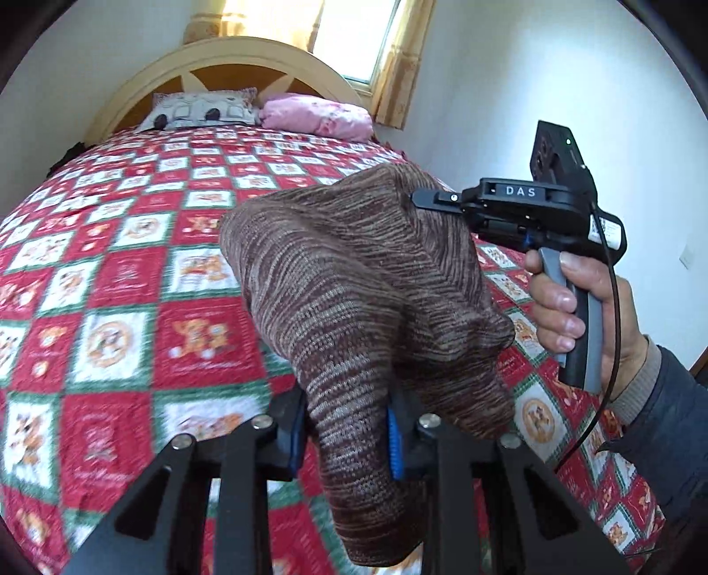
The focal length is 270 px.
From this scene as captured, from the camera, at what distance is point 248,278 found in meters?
0.130

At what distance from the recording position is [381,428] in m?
0.086

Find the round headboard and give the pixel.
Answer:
(221,62)

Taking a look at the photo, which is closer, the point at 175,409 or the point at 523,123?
the point at 175,409

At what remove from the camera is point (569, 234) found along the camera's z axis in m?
0.134

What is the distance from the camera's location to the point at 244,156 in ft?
1.859

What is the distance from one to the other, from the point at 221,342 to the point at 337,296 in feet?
0.446

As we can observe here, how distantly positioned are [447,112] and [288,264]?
87.32 inches

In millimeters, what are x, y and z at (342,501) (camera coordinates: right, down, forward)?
(-2, 71, 78)

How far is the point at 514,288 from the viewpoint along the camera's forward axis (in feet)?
1.320

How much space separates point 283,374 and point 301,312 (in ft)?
0.333

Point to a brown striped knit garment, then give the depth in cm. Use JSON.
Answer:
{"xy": [354, 292], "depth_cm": 11.5}

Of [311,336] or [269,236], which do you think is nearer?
[311,336]

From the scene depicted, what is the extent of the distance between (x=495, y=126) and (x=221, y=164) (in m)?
1.899

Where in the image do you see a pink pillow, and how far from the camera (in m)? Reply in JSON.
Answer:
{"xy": [319, 114], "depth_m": 0.935}

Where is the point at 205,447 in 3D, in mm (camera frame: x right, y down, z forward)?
(-43, 45, 67)

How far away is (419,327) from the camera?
14.6 cm

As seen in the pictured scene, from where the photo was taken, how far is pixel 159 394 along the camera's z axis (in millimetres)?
150

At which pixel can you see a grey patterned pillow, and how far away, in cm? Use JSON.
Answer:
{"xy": [199, 110], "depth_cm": 82.6}

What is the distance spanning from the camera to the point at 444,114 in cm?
161.4
